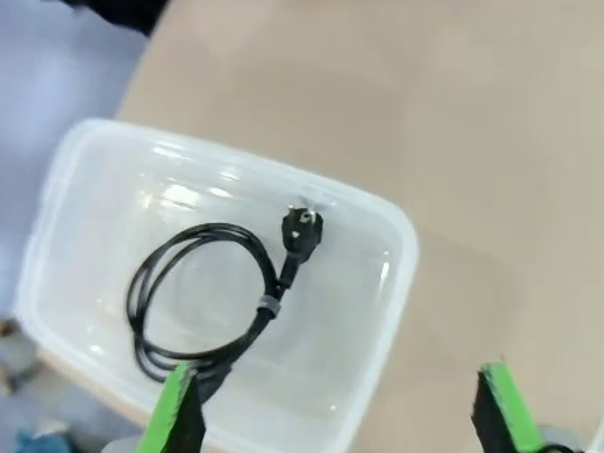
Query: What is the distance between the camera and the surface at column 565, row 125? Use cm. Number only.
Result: 41.8
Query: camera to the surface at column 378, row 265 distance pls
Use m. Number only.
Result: 0.442
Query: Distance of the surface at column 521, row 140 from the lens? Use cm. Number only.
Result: 42.7
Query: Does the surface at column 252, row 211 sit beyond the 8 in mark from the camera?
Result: yes
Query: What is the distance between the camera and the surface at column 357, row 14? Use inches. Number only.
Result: 19.2
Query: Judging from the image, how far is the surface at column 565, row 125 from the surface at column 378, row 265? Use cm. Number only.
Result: 22.6
